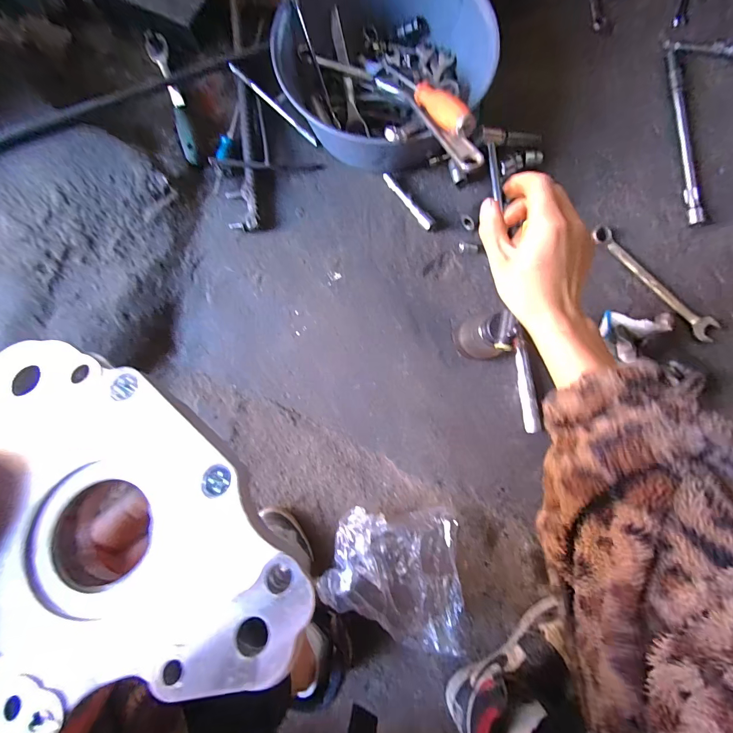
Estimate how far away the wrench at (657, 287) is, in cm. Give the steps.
Edge pixels: (596, 227), (712, 339)
True span across the line of sight ≈ 26.6 cm
Apparent span = sqrt((712 - 596)^2 + (339 - 227)^2) = 161 px
Focal length ≈ 350 px
Depth = focal length * true span / apparent span = 350 * 26.6 / 161 = 57.8 cm
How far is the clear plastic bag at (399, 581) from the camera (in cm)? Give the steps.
Edge pixels: (432, 509), (432, 654)
True span across the line of sight ≈ 22.7 cm
Apparent span = 654 - 509 = 145 px
Depth = focal length * true span / apparent span = 350 * 22.7 / 145 = 54.8 cm
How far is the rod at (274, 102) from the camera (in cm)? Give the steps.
Edge pixels: (228, 63), (318, 145)
True span across the line of sight ≈ 20.6 cm
Apparent span = sqrt((318 - 228)^2 + (145 - 63)^2) = 122 px
Depth = focal length * true span / apparent span = 350 * 20.6 / 122 = 59.1 cm
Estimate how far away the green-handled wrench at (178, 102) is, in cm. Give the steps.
Edge pixels: (150, 29), (198, 166)
True span across the line of sight ≈ 24.7 cm
Apparent span = sqrt((198 - 150)^2 + (166 - 29)^2) = 145 px
Depth = focal length * true span / apparent span = 350 * 24.7 / 145 = 59.6 cm
